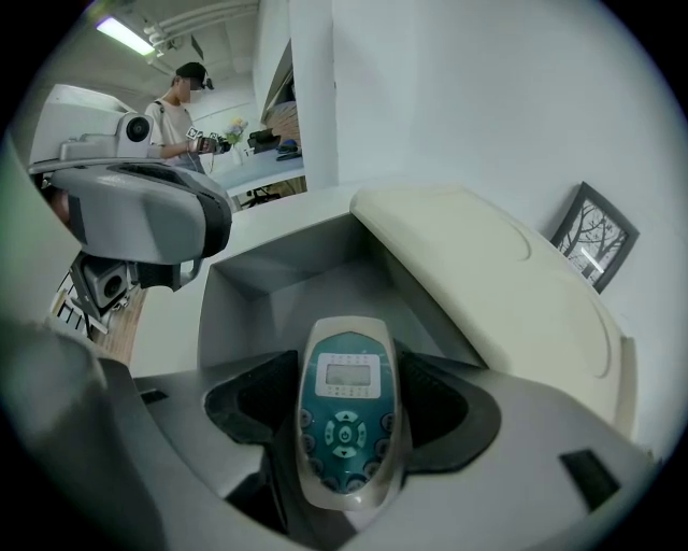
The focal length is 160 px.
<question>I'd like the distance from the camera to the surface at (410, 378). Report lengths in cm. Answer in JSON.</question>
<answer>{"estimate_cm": 7.4}</answer>
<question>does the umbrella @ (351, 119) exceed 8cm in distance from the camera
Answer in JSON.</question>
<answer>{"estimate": null}</answer>
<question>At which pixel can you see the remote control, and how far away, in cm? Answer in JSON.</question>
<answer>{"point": [344, 413], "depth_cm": 6.5}</answer>
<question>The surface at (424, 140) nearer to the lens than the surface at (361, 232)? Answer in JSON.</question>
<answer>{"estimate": false}</answer>
